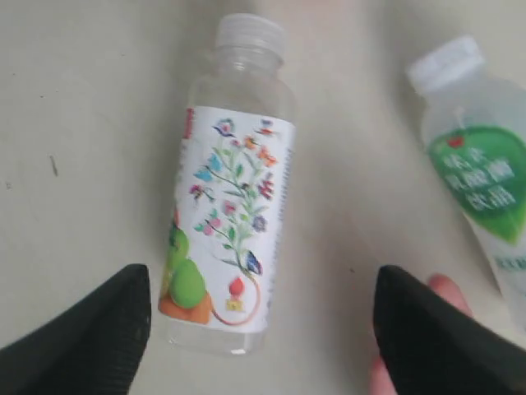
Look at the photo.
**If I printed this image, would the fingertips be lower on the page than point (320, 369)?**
No.

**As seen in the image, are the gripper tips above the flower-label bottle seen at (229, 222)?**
No.

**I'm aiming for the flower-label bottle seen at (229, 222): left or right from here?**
I'd say left.

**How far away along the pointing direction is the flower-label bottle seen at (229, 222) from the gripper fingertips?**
It's 8.5cm.

